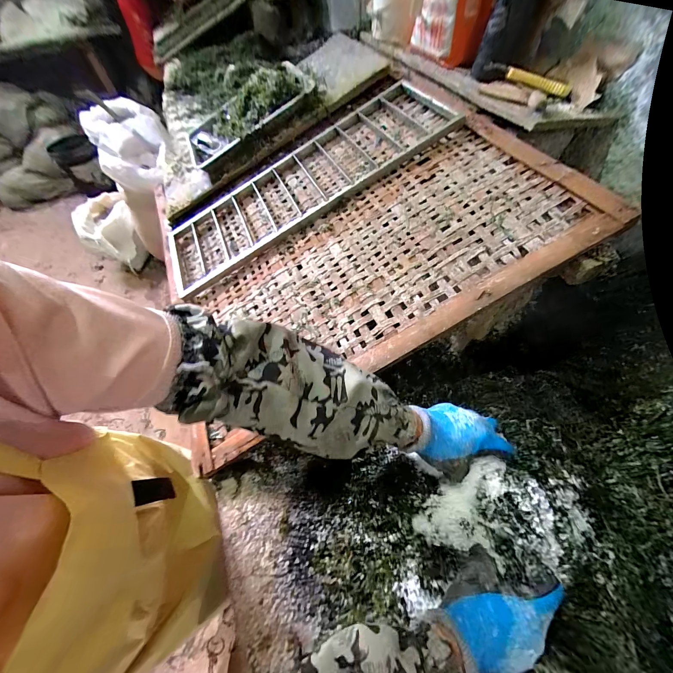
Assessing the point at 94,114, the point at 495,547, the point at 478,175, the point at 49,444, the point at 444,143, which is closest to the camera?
the point at 49,444

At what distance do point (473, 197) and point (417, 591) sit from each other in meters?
0.61

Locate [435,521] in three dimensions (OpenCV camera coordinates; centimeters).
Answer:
(13.5, 25.1, 39.9)

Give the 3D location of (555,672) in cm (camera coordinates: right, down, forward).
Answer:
(23.8, 36.6, 32.1)

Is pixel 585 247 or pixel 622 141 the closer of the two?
pixel 585 247

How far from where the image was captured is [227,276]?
2.201ft

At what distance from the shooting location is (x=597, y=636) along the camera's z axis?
0.33 meters

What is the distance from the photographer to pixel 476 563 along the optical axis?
0.34 m

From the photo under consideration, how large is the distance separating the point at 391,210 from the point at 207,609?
0.80m

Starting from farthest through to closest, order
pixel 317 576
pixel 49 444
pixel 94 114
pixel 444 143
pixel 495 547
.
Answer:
pixel 94 114
pixel 444 143
pixel 317 576
pixel 495 547
pixel 49 444

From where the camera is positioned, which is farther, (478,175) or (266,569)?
(478,175)

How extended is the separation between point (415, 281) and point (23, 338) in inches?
18.51

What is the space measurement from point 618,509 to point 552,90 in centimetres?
75.0

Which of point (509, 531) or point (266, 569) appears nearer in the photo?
point (509, 531)

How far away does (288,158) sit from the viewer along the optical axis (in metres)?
0.75

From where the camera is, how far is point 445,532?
0.39 metres

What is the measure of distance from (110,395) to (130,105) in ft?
6.69

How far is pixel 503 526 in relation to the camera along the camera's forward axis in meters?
0.36

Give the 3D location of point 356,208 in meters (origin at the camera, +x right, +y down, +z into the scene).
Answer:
(0.042, -0.263, 0.606)

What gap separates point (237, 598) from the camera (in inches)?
16.34

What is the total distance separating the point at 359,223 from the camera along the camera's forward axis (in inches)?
23.24

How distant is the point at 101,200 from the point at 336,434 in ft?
7.03

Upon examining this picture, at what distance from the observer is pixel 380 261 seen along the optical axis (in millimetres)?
541
